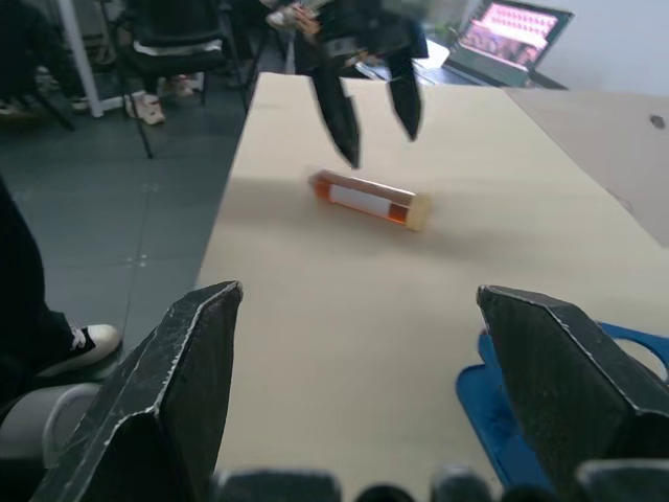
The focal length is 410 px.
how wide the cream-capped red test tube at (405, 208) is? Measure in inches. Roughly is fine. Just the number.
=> 1
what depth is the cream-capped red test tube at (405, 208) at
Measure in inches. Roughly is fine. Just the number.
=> 13
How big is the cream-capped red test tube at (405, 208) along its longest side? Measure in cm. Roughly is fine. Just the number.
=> 10
